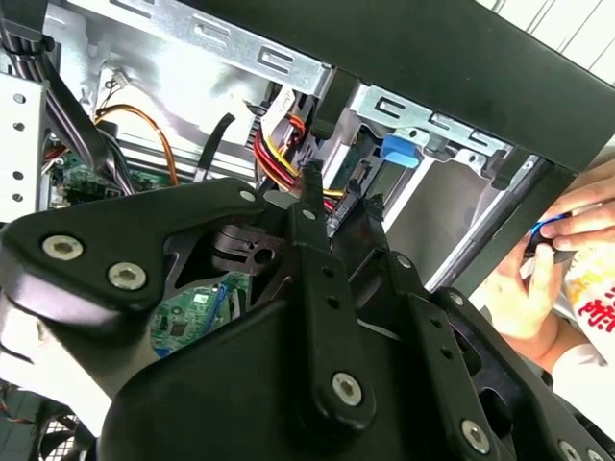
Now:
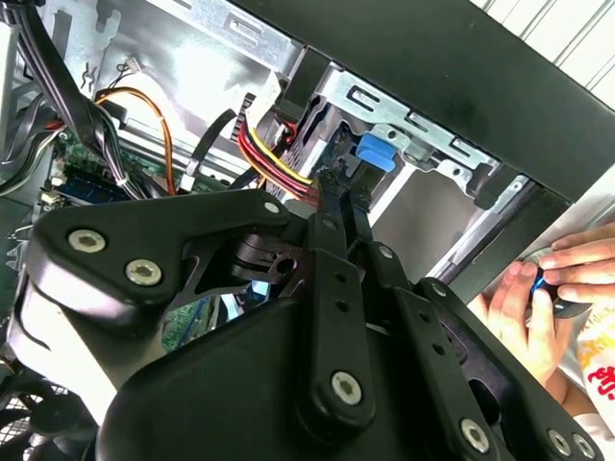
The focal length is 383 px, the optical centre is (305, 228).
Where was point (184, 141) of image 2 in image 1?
[180, 148]
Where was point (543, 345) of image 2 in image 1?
[543, 294]
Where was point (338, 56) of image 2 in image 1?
[367, 73]
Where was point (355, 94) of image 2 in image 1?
[382, 105]
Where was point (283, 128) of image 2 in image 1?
[292, 129]
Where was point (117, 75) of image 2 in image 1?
[107, 93]
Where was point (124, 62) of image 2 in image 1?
[111, 79]
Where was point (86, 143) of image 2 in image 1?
[99, 171]
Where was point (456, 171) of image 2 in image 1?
[472, 158]
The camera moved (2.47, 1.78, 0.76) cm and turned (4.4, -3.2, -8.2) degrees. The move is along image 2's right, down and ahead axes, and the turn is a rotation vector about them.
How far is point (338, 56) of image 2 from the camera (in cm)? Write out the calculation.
Match in image 1: (367, 73)
Lens distortion: small
With the camera's turn undone = (367, 73) rotated by (-4.4, 3.2, 8.2) degrees = (406, 116)
Parallax in x = 406 − 338 = 68 px
Pixels from centre = 406 − 305 = 101 px
Depth = (focal length × move right − pixels from centre × move ahead) / parallax = (383 × 2.47 − 101 × 0.76) / 68 = (946.01 − 76.76) / 68 = 869.25 / 68 = 12.8 cm
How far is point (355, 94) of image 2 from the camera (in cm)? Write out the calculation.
Match in image 1: (382, 105)
Lens distortion: small
With the camera's turn undone = (382, 105) rotated by (-4.4, 3.2, 8.2) degrees = (417, 149)
Parallax in x = 417 − 355 = 62 px
Pixels from centre = 417 − 305 = 112 px
Depth = (focal length × move right − pixels from centre × move ahead) / parallax = (383 × 2.47 − 112 × 0.76) / 62 = (946.01 − 85.12) / 62 = 860.89 / 62 = 13.9 cm
